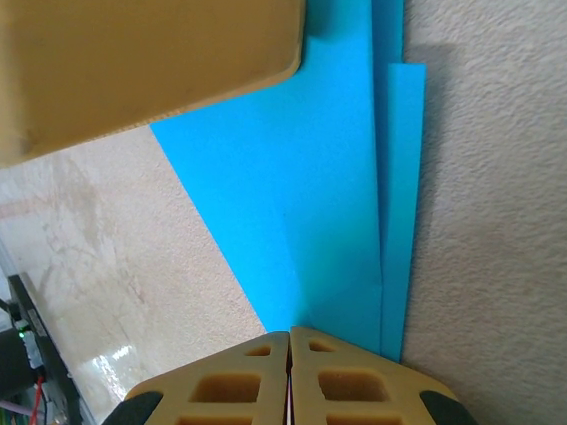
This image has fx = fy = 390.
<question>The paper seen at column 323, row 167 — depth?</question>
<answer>0.072m</answer>
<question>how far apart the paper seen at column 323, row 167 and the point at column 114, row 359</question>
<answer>0.209m</answer>
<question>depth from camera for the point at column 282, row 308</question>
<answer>0.094m</answer>
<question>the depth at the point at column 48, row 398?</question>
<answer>0.392m</answer>
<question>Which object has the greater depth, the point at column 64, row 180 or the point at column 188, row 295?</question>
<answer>the point at column 64, row 180</answer>
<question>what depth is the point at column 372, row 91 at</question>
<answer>0.061m</answer>
